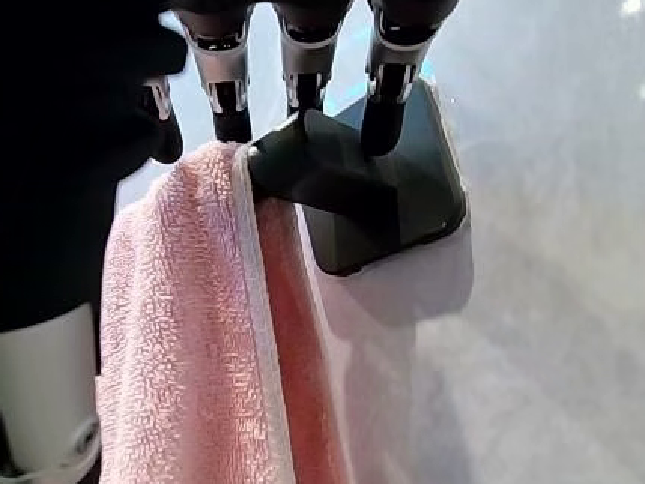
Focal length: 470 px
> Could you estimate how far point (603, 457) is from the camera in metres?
0.19
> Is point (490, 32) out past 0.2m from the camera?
yes
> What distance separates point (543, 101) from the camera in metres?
0.24
